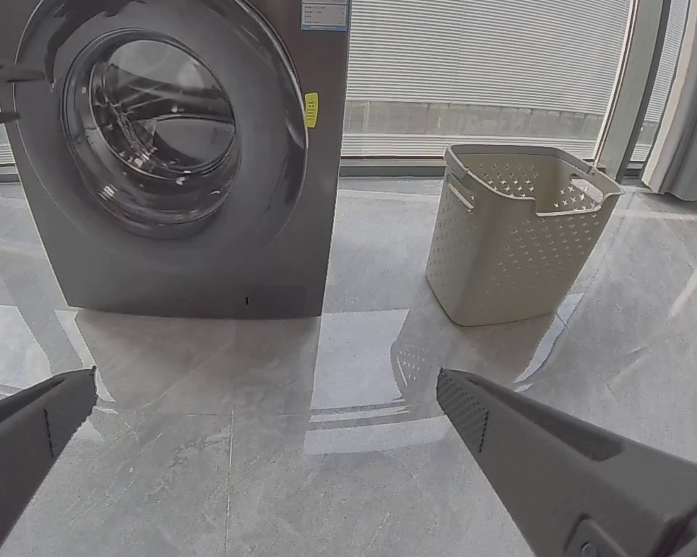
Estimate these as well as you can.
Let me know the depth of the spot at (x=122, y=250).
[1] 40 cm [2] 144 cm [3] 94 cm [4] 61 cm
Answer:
[4] 61 cm
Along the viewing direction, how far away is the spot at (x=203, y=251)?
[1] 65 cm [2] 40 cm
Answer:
[1] 65 cm
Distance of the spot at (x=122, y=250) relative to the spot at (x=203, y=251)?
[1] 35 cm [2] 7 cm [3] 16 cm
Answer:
[3] 16 cm
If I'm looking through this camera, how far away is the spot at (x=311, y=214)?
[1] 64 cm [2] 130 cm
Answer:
[1] 64 cm
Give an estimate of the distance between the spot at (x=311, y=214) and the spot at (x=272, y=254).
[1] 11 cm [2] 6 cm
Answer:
[1] 11 cm
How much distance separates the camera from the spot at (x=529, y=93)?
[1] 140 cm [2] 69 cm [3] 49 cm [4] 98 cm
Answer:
[1] 140 cm
